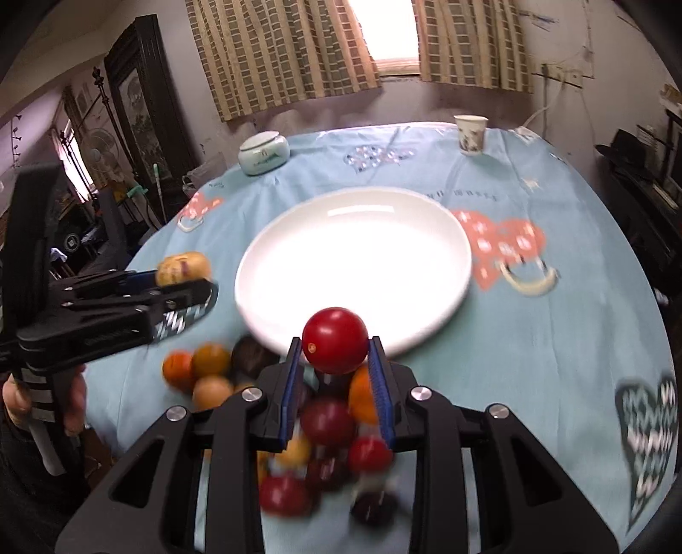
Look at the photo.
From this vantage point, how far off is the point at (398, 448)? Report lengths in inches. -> Maybe 2.5 in.
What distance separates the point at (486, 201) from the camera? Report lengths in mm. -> It's about 334 mm away.
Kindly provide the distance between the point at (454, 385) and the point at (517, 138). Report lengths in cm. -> approx 64.0 cm
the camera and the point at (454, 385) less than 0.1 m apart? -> No
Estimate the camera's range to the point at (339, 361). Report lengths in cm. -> 11.7 cm from the camera.
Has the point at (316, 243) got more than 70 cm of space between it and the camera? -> No
